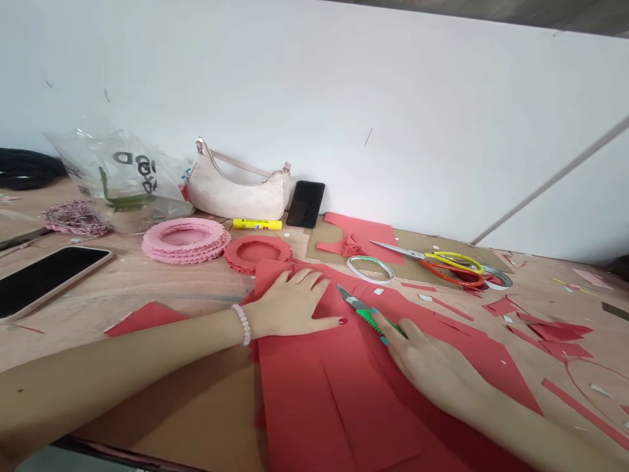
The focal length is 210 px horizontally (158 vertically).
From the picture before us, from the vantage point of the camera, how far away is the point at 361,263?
17.26 inches

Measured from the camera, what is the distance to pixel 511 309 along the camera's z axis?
0.42 meters

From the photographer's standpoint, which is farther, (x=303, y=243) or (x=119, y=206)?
(x=303, y=243)

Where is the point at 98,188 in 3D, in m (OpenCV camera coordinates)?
(-0.354, -0.103, 0.310)

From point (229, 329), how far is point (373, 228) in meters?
0.47

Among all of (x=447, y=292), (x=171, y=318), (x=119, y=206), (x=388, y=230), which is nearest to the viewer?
(x=171, y=318)

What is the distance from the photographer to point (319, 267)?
0.40 m

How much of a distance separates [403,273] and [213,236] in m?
0.39

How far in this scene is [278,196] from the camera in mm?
468

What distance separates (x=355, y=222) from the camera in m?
0.59

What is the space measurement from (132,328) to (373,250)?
447 mm

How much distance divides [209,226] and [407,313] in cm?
42.6

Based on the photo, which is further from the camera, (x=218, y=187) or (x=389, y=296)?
(x=218, y=187)

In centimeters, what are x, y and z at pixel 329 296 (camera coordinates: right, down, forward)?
(2.4, 13.2, 34.5)

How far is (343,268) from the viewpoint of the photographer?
1.367 ft

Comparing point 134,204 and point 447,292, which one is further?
point 447,292

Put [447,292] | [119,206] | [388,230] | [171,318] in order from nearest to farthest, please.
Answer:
[171,318] → [119,206] → [447,292] → [388,230]

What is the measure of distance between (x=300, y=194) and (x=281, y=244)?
0.653 ft

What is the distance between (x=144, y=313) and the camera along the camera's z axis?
256 millimetres

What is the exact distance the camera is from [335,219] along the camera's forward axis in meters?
0.59

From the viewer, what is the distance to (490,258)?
0.59 meters

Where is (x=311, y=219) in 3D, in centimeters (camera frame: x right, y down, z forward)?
(-0.9, -5.8, 53.5)

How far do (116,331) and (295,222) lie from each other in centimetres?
41.1
